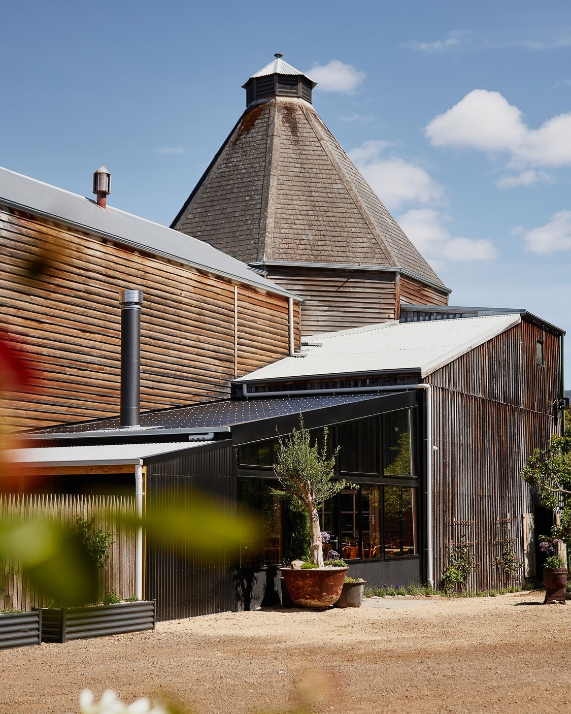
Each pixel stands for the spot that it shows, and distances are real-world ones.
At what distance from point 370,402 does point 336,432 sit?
93cm

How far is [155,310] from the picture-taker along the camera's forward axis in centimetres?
1916

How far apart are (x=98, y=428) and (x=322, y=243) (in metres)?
12.9

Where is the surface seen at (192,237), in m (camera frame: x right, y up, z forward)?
(-2.70, 3.46, 27.19)

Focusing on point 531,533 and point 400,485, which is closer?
point 400,485

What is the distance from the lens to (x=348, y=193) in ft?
94.8

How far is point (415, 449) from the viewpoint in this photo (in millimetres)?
17621

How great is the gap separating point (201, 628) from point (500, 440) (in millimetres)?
10806

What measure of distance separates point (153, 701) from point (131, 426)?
15.2 metres

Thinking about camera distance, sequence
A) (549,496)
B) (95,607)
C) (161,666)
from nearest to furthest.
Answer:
(95,607), (161,666), (549,496)

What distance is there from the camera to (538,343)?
77.4 ft

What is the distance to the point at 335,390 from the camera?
18.3 m

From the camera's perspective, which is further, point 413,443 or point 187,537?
point 413,443

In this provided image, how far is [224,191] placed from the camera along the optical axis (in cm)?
2966

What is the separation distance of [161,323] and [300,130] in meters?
13.6

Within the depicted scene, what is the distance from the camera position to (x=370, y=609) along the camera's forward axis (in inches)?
550

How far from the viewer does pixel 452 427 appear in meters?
18.6

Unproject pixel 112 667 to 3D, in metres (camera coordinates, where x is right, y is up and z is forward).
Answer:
(-1.61, -2.89, 8.64)

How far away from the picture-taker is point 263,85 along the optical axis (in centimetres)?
3208

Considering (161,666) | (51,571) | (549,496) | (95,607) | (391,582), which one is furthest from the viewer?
(549,496)

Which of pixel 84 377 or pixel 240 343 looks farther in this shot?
pixel 240 343

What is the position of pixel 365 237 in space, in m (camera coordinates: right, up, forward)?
(2.38, 3.53, 27.59)

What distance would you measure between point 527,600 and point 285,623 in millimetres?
5951
